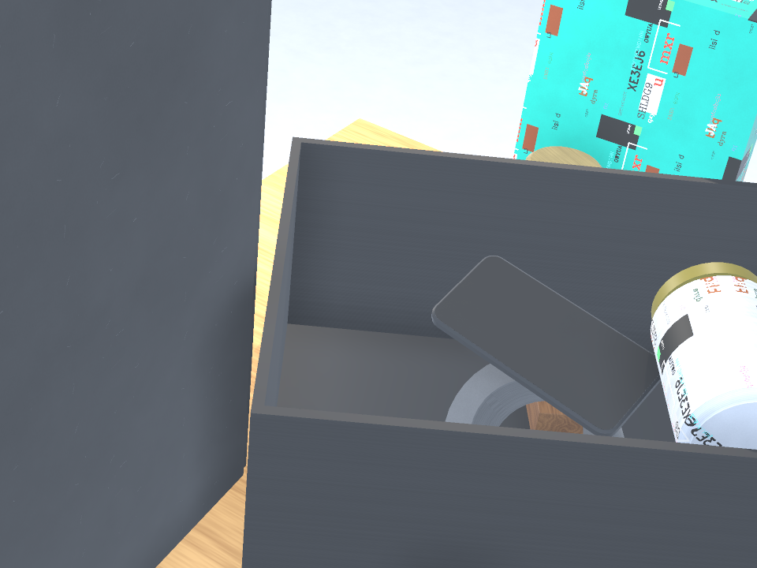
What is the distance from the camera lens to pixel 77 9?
0.503 meters

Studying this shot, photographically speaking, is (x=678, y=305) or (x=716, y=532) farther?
(x=678, y=305)

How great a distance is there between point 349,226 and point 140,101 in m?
0.370

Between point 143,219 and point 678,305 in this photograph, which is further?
point 678,305

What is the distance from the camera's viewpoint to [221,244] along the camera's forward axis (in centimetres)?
69.0

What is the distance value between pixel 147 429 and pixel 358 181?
0.940 feet

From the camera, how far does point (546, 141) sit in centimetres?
104.6

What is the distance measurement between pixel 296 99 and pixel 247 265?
261.8 cm

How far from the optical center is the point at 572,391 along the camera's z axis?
776 mm

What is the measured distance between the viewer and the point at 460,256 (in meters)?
0.938

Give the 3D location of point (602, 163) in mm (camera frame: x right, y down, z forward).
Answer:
(190, -102, 1030)

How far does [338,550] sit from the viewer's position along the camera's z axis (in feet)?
2.311

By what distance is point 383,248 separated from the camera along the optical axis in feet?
3.067

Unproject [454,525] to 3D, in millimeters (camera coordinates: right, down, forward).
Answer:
(43, 137, 690)

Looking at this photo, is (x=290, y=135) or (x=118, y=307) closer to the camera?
(x=118, y=307)

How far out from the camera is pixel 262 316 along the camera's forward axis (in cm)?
98.8

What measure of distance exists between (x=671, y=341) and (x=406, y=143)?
559 millimetres
